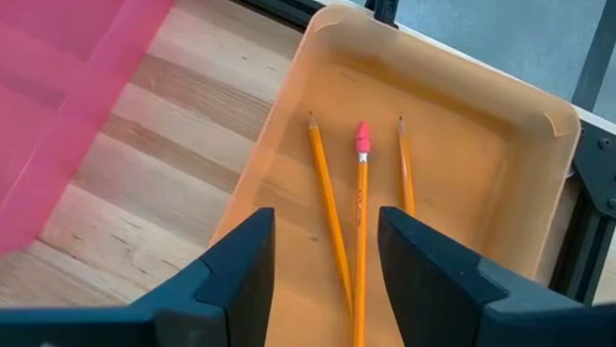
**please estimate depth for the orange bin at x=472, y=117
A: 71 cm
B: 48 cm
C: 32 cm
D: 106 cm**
C

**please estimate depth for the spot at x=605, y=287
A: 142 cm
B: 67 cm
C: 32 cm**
C

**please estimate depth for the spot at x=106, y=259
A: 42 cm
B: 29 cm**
B

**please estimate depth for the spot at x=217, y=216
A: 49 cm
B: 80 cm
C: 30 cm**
C

